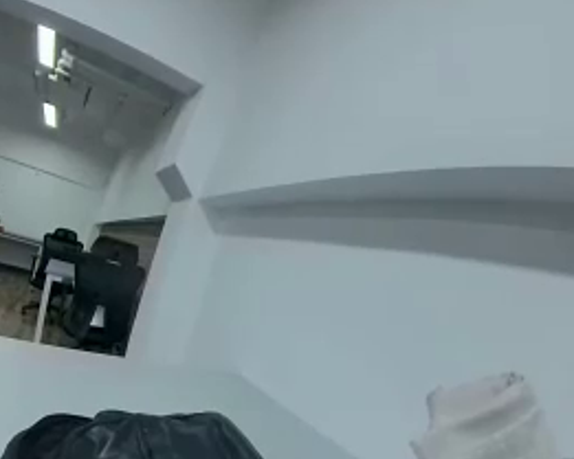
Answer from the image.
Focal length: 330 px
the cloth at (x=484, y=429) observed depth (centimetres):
14.1
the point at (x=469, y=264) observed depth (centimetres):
75.6
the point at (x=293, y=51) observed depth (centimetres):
164.8
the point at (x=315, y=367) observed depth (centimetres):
97.9
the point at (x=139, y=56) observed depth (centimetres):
176.8
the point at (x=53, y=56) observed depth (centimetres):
315.3
